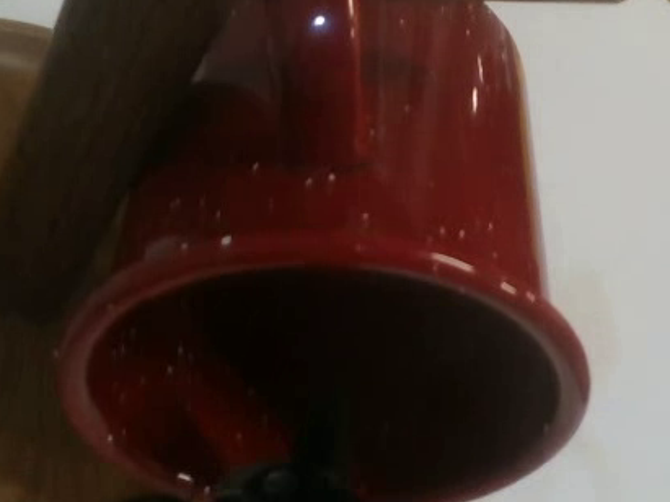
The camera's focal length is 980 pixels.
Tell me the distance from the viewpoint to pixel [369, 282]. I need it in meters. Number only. 0.234
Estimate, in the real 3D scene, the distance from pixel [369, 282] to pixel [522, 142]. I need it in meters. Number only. 0.057
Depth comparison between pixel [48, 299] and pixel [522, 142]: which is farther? pixel [48, 299]
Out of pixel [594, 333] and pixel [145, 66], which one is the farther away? pixel [594, 333]
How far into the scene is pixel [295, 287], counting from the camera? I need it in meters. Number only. 0.237
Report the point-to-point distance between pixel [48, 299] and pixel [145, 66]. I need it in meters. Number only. 0.089
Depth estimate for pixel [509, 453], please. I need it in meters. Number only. 0.199
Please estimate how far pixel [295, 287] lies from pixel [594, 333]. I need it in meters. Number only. 0.152
